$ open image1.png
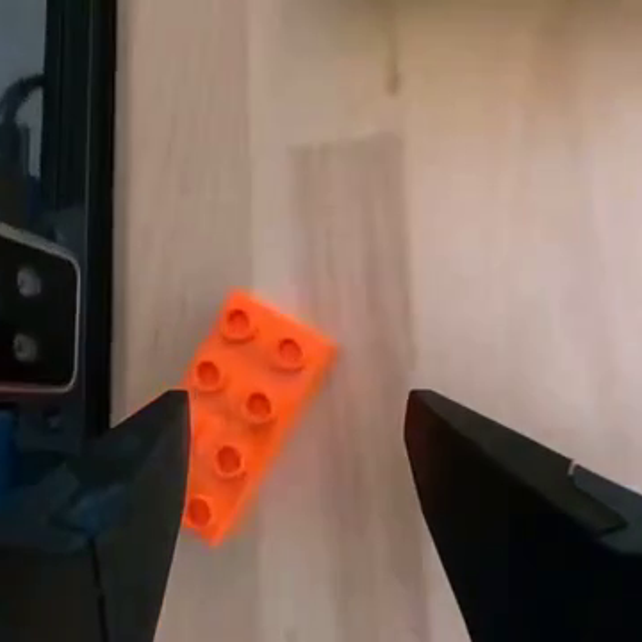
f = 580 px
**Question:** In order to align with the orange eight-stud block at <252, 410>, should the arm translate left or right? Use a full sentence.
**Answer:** From the hand's current position, the orange eight-stud block at <252, 410> is to the left.

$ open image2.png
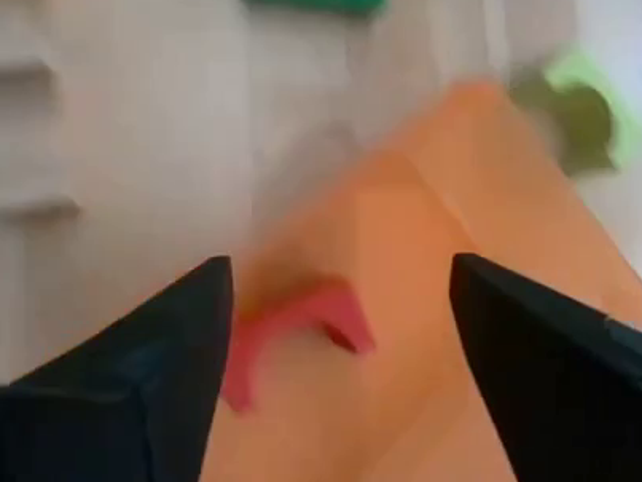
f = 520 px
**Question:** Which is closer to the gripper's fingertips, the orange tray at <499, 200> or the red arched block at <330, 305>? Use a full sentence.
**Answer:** Measured against the orange tray at <499, 200> and the red arched block at <330, 305>, the gripper tips sit closer to the red arched block.

